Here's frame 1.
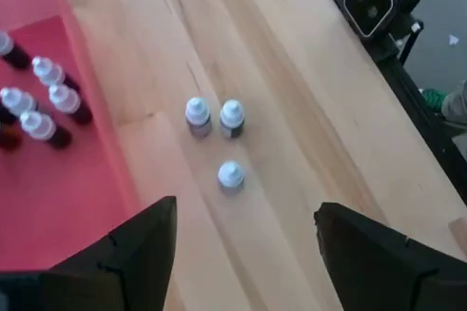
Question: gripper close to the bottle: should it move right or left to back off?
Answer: right

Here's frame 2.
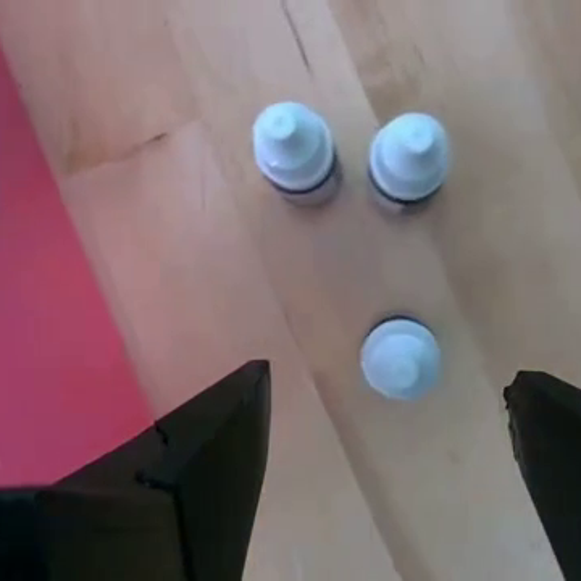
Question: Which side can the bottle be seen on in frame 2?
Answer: right

